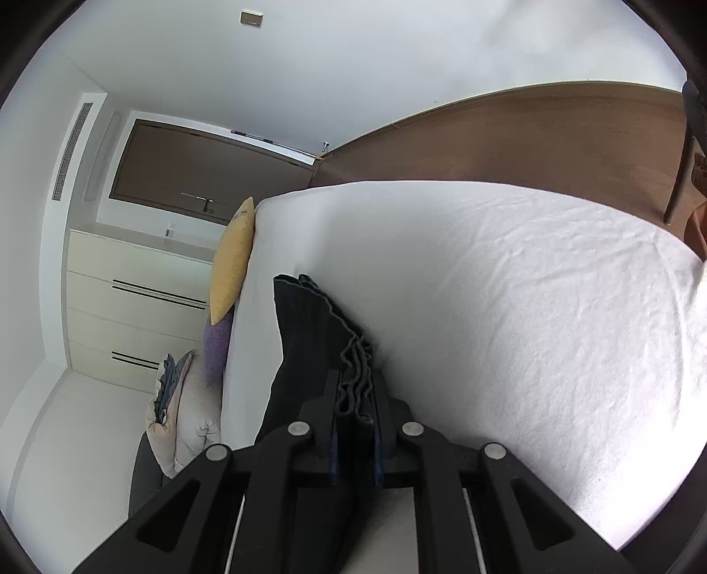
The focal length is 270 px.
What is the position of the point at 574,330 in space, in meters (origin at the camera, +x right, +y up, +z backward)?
(0.066, -0.008, -0.063)

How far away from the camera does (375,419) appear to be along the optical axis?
87 millimetres

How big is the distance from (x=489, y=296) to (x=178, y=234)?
2833 millimetres

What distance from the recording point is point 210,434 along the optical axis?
1.029 metres

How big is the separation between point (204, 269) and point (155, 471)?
1.717 m

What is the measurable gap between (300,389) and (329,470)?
4.05 inches

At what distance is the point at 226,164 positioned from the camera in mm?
2278

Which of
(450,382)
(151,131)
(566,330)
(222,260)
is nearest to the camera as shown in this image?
(566,330)

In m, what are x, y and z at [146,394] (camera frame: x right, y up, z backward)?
(-1.969, -0.842, -1.902)

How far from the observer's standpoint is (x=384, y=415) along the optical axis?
0.086 m

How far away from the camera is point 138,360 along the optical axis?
191.0cm

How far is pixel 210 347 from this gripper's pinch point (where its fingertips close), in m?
1.125

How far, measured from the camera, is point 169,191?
6.883 feet

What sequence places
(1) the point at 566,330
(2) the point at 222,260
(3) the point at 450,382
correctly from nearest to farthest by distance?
(1) the point at 566,330
(3) the point at 450,382
(2) the point at 222,260

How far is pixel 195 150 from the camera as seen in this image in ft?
6.860

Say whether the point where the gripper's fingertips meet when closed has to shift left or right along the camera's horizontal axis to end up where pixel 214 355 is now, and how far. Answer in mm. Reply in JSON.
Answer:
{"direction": "left", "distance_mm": 612}

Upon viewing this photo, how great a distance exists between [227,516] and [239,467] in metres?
0.016

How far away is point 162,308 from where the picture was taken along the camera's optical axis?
1980mm

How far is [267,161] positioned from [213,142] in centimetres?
63.9

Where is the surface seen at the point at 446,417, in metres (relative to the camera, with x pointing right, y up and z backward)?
(0.035, -0.044, -0.097)

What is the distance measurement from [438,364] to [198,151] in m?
3.019

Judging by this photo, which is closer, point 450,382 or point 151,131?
point 450,382

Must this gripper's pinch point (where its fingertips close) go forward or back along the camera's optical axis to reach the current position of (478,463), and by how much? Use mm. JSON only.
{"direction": "back", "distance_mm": 65}

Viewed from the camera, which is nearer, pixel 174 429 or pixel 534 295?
pixel 534 295

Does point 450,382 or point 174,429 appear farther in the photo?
point 174,429

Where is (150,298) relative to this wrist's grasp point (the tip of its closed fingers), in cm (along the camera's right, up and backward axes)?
(-181.4, 9.2, -178.0)

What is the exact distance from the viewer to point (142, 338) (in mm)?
1906
